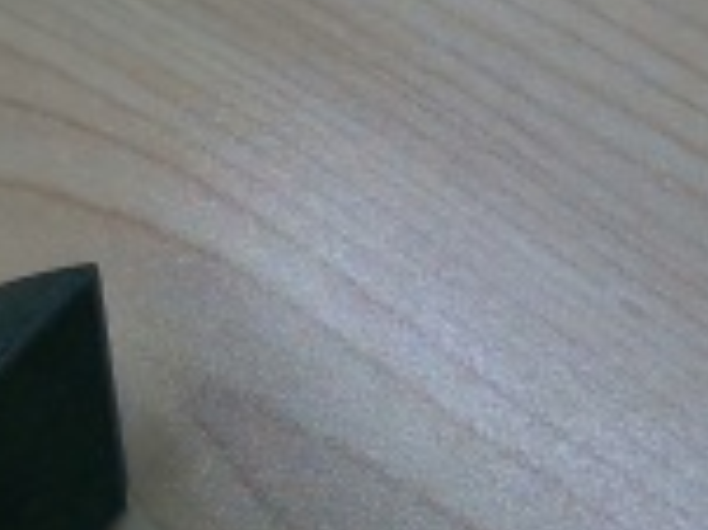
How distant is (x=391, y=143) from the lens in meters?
0.11

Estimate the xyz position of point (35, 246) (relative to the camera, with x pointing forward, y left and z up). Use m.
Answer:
(0.113, 0.033, 0.002)

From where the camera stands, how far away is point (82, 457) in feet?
0.27

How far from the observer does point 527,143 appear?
0.359ft

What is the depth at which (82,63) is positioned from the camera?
12.3 centimetres

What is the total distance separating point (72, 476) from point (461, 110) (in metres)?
0.06

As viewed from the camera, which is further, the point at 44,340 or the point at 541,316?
the point at 541,316

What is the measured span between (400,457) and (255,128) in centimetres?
4.1

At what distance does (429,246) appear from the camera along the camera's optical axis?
0.347 ft

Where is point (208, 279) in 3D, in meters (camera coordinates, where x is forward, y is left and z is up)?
(0.108, 0.014, -0.001)

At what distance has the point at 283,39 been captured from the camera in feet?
0.39

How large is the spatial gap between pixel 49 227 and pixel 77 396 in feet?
0.12

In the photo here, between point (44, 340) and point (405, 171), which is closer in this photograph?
point (44, 340)

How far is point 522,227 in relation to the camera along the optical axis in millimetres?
105

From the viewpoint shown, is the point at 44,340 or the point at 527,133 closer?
the point at 44,340

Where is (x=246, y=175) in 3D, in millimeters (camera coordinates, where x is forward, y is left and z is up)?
(113, 11, 10)

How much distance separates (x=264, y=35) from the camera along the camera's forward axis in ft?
0.40

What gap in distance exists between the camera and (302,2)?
12.2cm

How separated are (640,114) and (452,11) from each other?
0.084ft

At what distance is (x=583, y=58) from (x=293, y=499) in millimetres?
57
